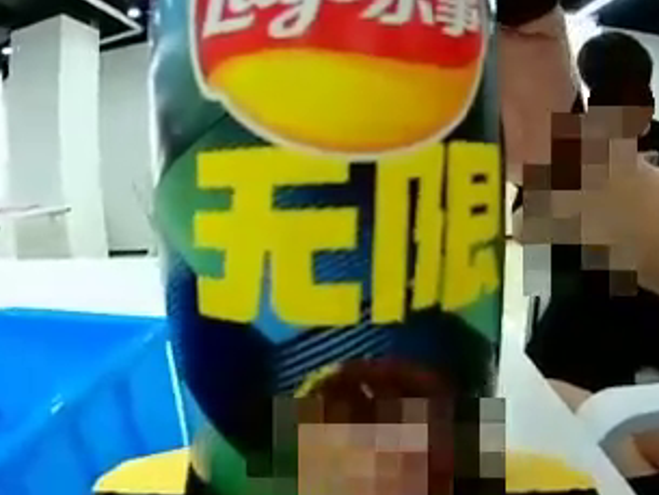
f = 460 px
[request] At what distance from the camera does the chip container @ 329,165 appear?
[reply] 0.2 feet
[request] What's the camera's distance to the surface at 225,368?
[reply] 0.2 feet
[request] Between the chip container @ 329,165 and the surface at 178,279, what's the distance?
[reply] 0.1 feet
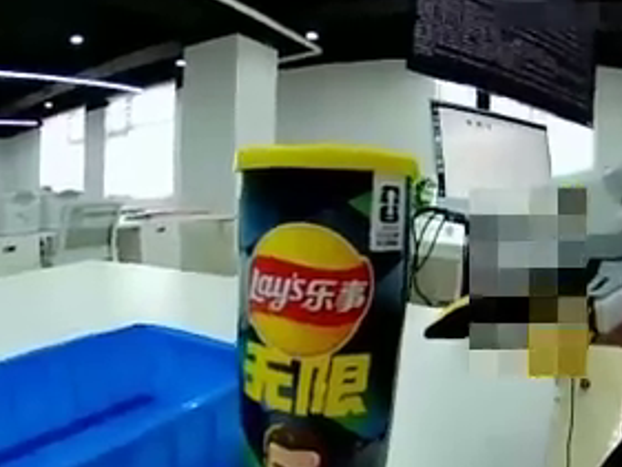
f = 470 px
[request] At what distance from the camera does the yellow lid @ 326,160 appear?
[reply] 0.5 feet
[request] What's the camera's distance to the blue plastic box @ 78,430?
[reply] 1.1 feet
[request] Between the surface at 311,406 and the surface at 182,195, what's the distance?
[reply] 15.2 feet
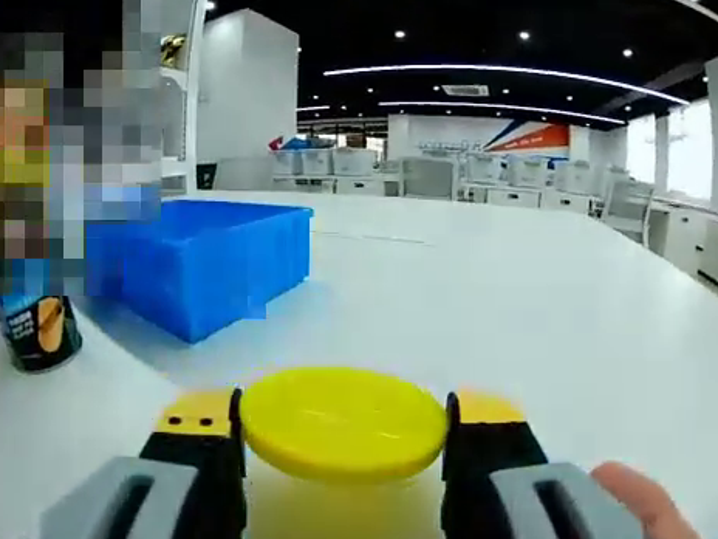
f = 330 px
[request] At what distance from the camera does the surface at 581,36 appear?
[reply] 8.4 feet
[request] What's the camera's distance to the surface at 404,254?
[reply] 1.4 feet
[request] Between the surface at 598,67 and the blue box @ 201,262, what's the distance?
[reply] 18.4 feet
